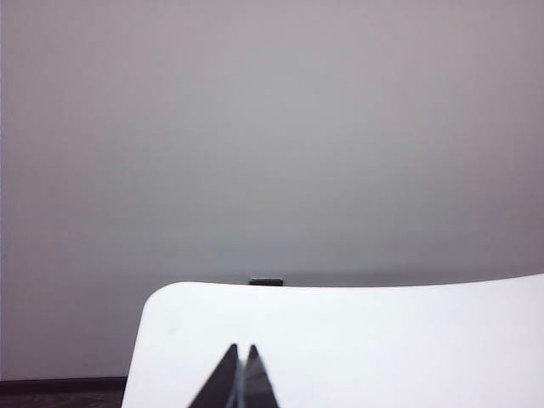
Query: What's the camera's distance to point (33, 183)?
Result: 31.2 inches or so.
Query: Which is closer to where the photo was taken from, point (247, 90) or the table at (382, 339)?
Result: The table at (382, 339) is closer.
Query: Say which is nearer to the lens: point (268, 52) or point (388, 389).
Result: It's point (388, 389).
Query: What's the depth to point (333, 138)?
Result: That's 31.7 inches.
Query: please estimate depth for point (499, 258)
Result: The depth is 39.9 inches.
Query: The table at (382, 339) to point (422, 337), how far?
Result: It comes to 2.0 inches.
